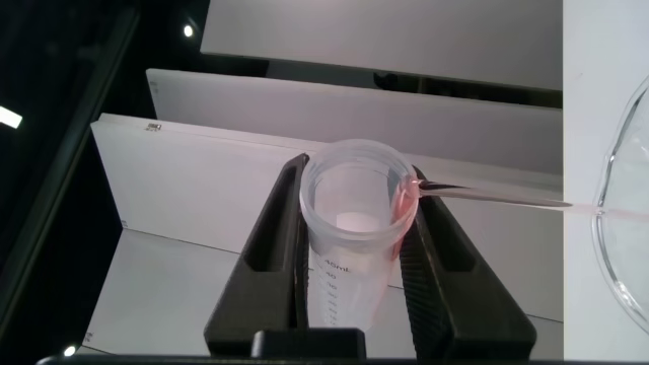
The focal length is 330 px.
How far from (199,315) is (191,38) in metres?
1.85

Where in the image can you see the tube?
(349, 233)

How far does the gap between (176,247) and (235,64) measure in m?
0.94

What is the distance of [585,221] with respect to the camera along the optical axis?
0.27 meters

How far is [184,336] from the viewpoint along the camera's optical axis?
3.388 ft

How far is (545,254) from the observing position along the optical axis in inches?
32.49

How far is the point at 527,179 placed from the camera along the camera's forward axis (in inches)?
30.48

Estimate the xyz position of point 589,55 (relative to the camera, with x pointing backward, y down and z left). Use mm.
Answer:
(-306, -119, -255)

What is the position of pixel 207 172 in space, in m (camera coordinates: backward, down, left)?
(-0.968, -0.026, 0.329)

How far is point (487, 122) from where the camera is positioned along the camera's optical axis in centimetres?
96.7

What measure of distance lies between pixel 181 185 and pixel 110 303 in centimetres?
50.3

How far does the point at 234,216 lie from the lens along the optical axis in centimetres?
101.8

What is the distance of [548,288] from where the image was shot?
33.96 inches

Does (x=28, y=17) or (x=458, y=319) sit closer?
(x=458, y=319)

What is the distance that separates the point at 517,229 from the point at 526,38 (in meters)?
0.93

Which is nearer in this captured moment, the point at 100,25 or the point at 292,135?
the point at 292,135

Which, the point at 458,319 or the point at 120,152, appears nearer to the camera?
the point at 458,319

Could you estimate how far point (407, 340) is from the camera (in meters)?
0.93
